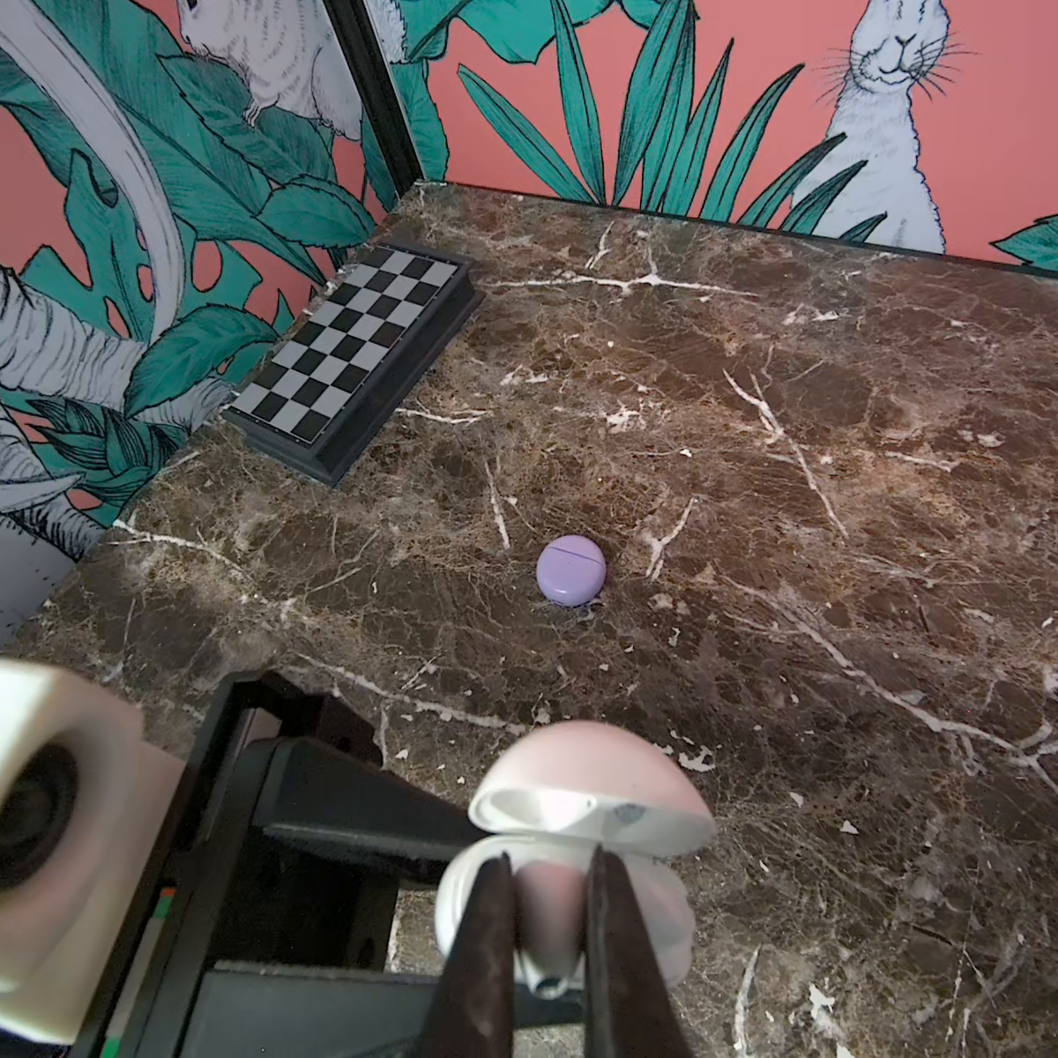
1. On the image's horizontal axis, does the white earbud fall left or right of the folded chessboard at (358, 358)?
Right.
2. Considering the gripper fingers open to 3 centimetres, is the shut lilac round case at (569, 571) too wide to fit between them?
Yes.
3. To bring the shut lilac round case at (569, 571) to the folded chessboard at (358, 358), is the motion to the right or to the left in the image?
Left.
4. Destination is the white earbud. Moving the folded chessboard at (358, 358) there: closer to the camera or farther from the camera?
Closer.
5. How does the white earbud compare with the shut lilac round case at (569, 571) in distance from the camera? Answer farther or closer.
Closer.
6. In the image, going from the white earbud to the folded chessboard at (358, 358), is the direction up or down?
Up.
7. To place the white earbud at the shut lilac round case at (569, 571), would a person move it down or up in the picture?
Up.
